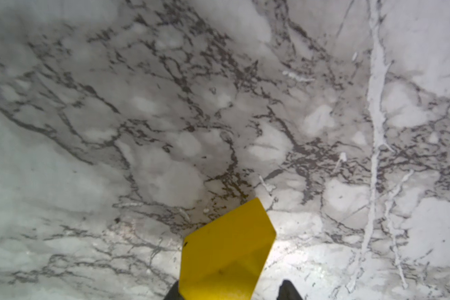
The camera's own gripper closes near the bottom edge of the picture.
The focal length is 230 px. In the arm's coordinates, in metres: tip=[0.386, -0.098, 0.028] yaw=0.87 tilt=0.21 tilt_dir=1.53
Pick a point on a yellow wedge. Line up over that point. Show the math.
Yellow wedge: pixel (223, 262)
Spot straight below the gripper: (228, 296)
Error right in the picture ≈ -0.003 m
Error up in the picture ≈ 0.019 m
Picture right, in the arm's axes = (cos(yaw), sin(yaw)) = (cos(0.87), sin(0.87)) = (0.645, 0.764)
Picture up, in the arm's axes = (-sin(yaw), cos(yaw)) = (-0.764, 0.645)
Move = error right × picture right + error up × picture up = -0.003 × (0.645, 0.764) + 0.019 × (-0.764, 0.645) = (-0.016, 0.010) m
Goal = tip + move = (0.386, -0.098) + (-0.016, 0.010) = (0.370, -0.088) m
Distance to move = √((-0.016)² + 0.010²) = 0.019 m
Lined up before the move (within 0.02 m)? 0.019 < 0.02, so yes
